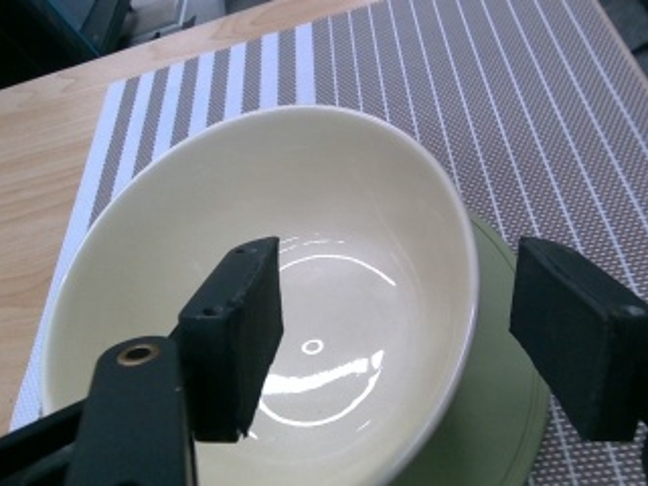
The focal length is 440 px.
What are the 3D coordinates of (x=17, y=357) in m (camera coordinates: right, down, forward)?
(-0.149, 0.056, 0.227)

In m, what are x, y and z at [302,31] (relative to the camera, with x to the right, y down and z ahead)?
(-0.013, -0.134, 0.281)

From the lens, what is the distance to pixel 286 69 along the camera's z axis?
26.7cm

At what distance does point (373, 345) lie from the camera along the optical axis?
0.16 meters

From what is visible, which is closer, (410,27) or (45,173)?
(410,27)

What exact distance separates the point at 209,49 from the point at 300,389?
0.24m

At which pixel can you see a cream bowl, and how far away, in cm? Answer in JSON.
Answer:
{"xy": [322, 302], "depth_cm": 17.6}

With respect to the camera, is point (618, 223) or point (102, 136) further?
point (102, 136)

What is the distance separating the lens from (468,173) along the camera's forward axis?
19.2 centimetres

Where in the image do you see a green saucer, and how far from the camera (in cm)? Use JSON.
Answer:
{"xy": [499, 403], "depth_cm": 14.1}

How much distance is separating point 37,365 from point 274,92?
18.6cm

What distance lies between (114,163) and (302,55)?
0.13m

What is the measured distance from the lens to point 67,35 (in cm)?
132.2

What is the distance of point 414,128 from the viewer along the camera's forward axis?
0.21 metres

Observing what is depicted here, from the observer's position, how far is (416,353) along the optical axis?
0.483ft

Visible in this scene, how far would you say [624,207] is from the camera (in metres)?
0.16

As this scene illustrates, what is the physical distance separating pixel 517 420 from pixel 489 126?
0.426 ft

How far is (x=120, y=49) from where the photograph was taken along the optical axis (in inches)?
62.39

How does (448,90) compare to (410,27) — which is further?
(410,27)
